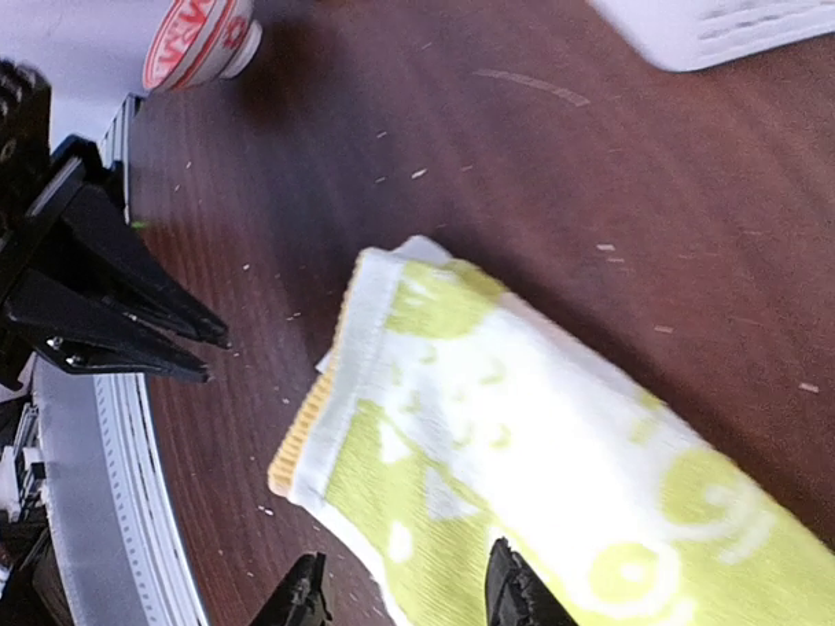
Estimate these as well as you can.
1. Going 40 mm along the direction the fingers point: short of the towel near x=458, y=426 still? (yes/no)
yes
2. Gripper needs to face the white plastic basket near x=684, y=35. What's the shift across and up/down?
right by 101 mm and up by 134 mm
3. Report the depth value at the white plastic basket near x=684, y=35.
125 mm
4. left shift needed to align gripper with the towel near x=458, y=426? (yes/no)
no
